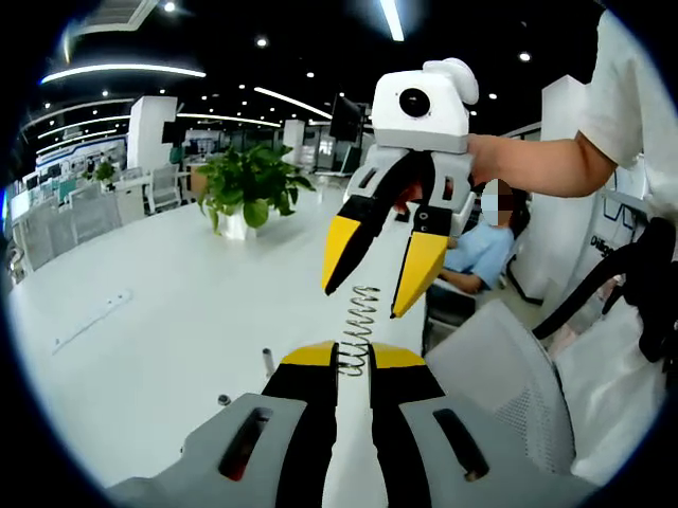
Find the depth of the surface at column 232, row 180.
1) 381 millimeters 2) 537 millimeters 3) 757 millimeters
2
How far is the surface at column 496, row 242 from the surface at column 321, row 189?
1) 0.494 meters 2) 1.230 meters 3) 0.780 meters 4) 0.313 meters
2
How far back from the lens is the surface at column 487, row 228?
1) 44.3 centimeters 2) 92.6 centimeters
2
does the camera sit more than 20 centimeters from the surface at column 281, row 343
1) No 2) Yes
2
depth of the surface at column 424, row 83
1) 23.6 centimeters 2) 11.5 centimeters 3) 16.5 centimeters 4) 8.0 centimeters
2
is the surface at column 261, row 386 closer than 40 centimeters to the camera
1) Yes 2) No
1
